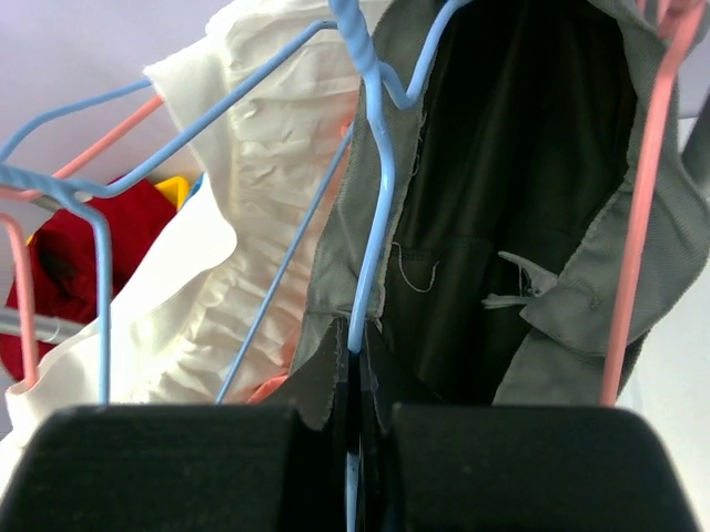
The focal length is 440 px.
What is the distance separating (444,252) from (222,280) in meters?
0.125

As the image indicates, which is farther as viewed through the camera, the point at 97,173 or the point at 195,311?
the point at 97,173

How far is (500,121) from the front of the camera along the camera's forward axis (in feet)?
0.619

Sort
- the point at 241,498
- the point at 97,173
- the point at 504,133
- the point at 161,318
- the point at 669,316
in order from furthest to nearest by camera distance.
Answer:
1. the point at 97,173
2. the point at 669,316
3. the point at 161,318
4. the point at 504,133
5. the point at 241,498

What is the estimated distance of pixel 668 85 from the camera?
0.116 meters

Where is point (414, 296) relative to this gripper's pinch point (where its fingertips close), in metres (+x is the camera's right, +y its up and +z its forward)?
(0.027, 0.008, 0.051)

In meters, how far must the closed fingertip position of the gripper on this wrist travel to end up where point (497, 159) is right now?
0.101

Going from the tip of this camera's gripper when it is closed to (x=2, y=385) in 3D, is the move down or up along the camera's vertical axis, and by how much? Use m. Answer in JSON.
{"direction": "down", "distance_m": 0.187}

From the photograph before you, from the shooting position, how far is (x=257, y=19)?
8.06 inches

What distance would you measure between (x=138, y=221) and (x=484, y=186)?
65.9cm

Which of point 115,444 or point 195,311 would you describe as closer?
point 115,444

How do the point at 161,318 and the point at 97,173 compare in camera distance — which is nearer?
the point at 161,318

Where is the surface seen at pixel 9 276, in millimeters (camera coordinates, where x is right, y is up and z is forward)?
(-652, -11, 799)

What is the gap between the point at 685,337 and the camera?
44.3 cm

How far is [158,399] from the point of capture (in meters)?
0.230

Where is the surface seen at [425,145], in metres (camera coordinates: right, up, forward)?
(0.030, 0.056, 0.195)

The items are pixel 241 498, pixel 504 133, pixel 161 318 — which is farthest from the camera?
pixel 161 318

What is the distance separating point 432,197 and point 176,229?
148mm

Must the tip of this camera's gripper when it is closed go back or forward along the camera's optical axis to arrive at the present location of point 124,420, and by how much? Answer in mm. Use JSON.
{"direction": "back", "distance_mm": 116}

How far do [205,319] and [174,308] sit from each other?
19 millimetres

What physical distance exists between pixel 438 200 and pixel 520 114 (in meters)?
0.051

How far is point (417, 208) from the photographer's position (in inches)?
7.83

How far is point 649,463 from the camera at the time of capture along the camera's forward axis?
0.031 metres

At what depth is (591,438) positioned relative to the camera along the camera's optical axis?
0.032 m

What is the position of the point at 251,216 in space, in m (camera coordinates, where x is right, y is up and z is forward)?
(-0.061, 0.031, 0.245)

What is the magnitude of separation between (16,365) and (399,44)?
2.700 feet

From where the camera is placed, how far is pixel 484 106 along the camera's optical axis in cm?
19.4
